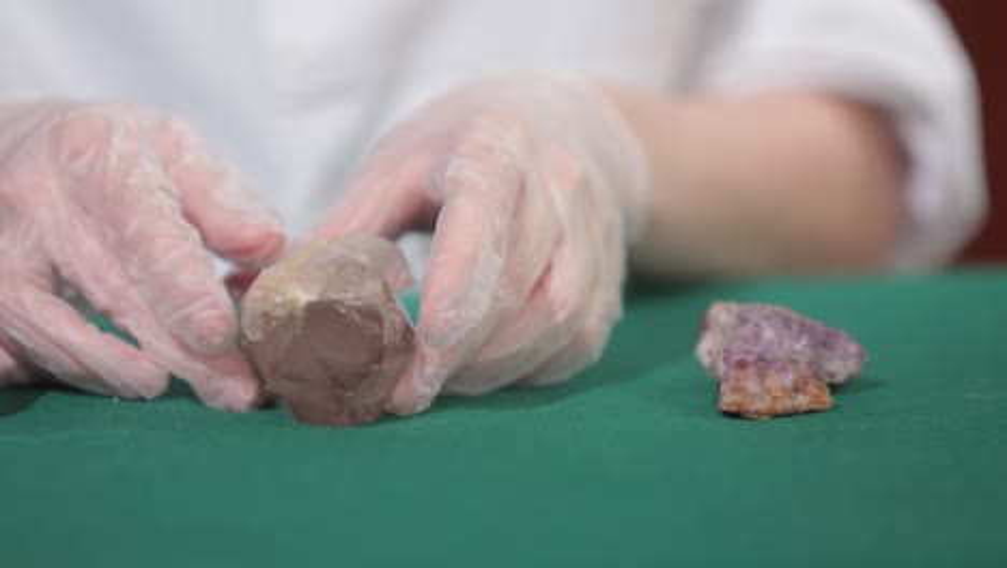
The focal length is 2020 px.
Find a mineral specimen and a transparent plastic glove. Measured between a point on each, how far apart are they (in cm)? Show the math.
Mineral specimen: at (330, 330), depth ≈ 61.6 cm
Transparent plastic glove: at (506, 231), depth ≈ 68.2 cm
Gap across the image ≈ 6.3 cm
Depth gap = 68.2 - 61.6 = 6.6 cm
Straight-line distance = √(gap across the image² + depth gap²) = √(6.3² + 6.6²) = 9.1 cm
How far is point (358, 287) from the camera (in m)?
0.619
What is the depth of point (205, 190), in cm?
70.6
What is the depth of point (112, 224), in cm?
67.6
